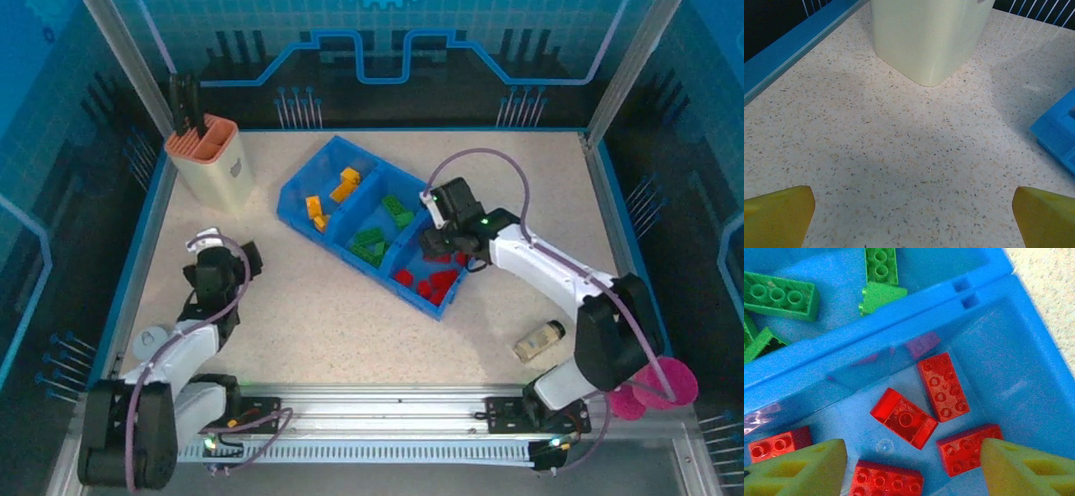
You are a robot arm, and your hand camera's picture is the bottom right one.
The physical length of the red legos at x=942, y=385 comes to roughly 63 millimetres.
The estimated width of the red legos at x=942, y=385 is 33 millimetres.
The red legos at x=942, y=385 appears at a camera distance of 200 millimetres.
